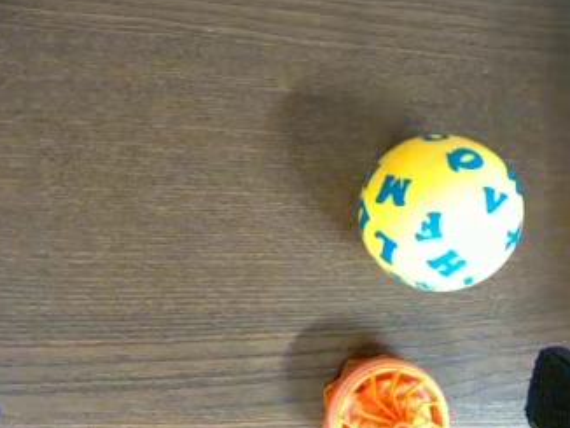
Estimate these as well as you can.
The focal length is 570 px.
Q: Tell me if the yellow ball at (441, 207) is wider than 40 mm. Return a boolean.
A: true
